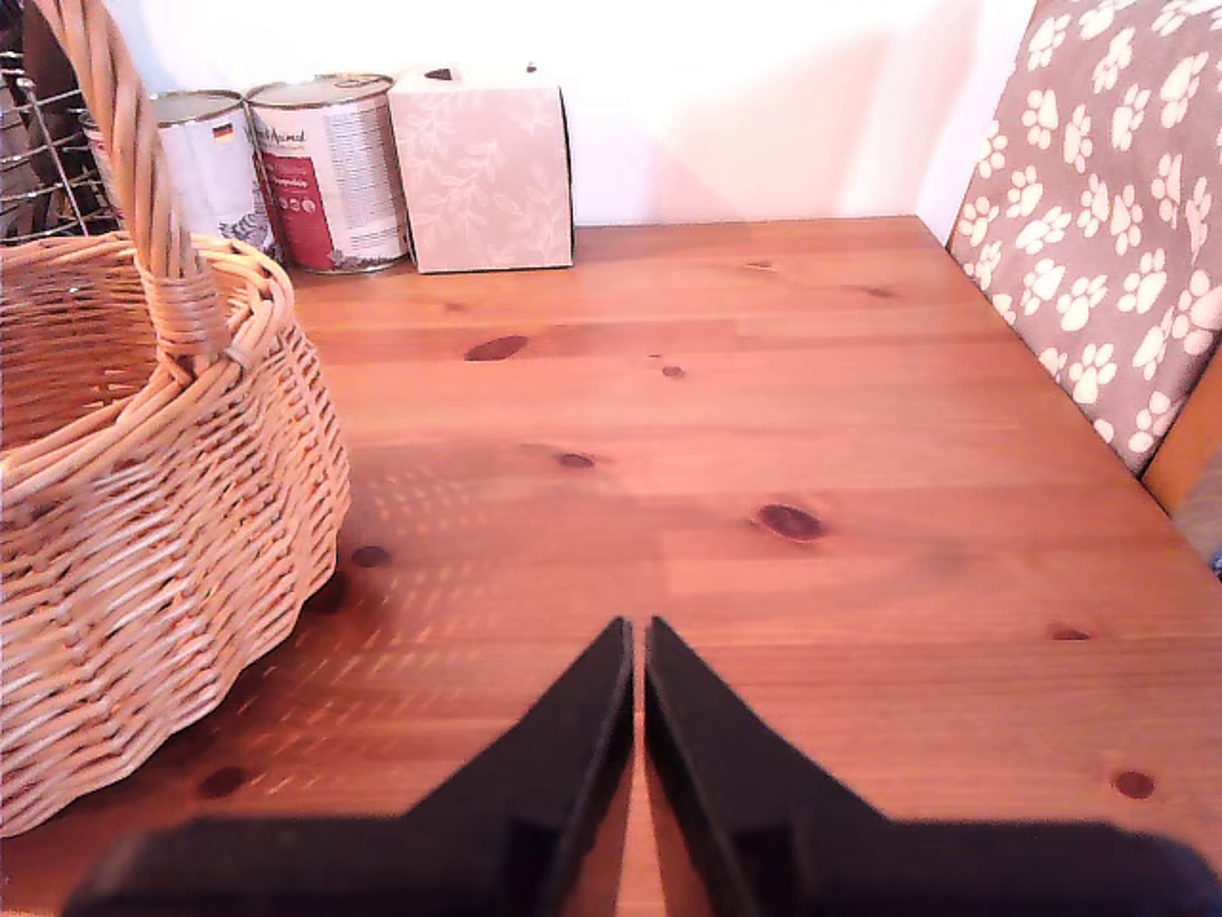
Query: In a left-right mirrored copy of this photo, which side shows the woven basket seen at (176, 463), left or right?
Result: Right.
Query: Would turning the camera to the left make the woven basket seen at (176, 463) drift toward the edge of the frame?
Result: No.
